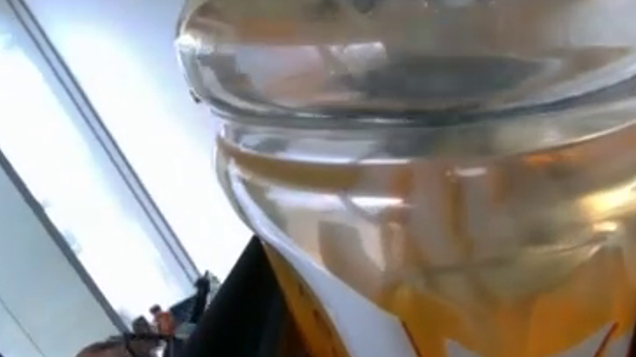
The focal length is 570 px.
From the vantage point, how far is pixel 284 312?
94mm

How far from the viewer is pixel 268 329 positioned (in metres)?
0.091

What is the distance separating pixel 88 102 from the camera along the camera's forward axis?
438.8cm

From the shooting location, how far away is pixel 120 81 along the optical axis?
170.01 inches

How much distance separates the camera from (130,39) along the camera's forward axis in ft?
13.902

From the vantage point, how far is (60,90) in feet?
13.968

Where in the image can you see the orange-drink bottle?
(440, 256)
